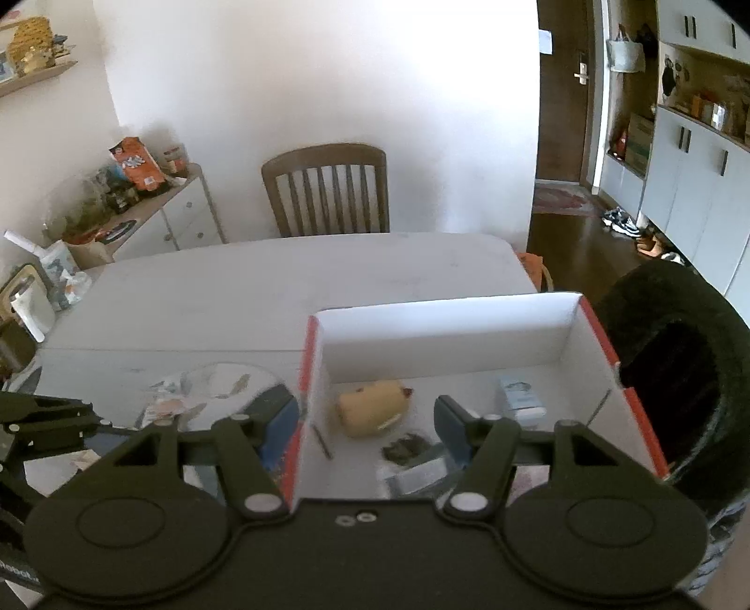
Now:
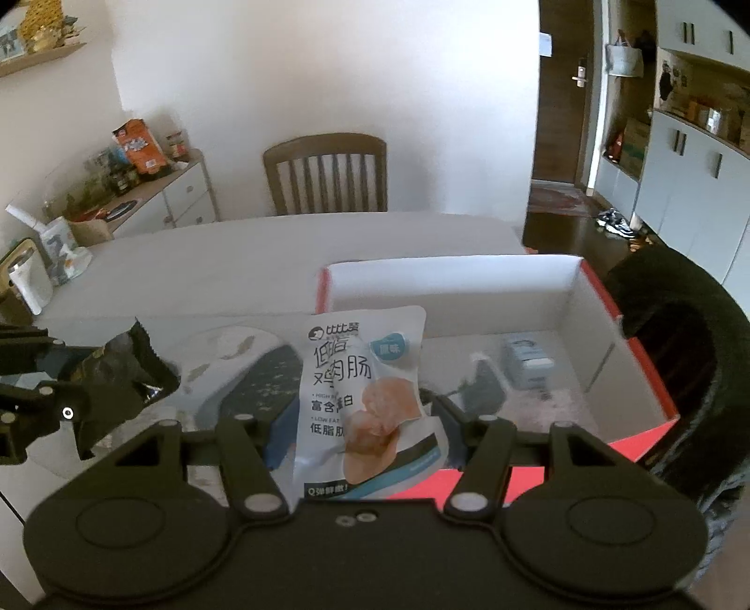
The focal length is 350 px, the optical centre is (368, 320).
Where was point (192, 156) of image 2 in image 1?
[191, 171]
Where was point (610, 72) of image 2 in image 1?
[611, 67]
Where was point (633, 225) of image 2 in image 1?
[639, 224]
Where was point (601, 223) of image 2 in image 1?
[607, 223]
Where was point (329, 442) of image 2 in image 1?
hidden
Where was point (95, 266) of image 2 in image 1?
[95, 291]
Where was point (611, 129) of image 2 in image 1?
[615, 126]
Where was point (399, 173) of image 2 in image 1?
[399, 182]
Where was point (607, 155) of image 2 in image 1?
[612, 153]
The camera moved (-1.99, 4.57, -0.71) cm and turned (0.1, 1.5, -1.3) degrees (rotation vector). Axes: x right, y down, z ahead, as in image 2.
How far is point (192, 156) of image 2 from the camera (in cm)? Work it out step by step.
Same point in image 1: (191, 171)
Lens distortion: too large to triangulate
Depth ≈ 115.5 cm
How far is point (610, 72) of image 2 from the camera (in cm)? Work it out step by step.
Same point in image 1: (611, 67)
Lens distortion: too large to triangulate
Depth ≈ 165.9 cm
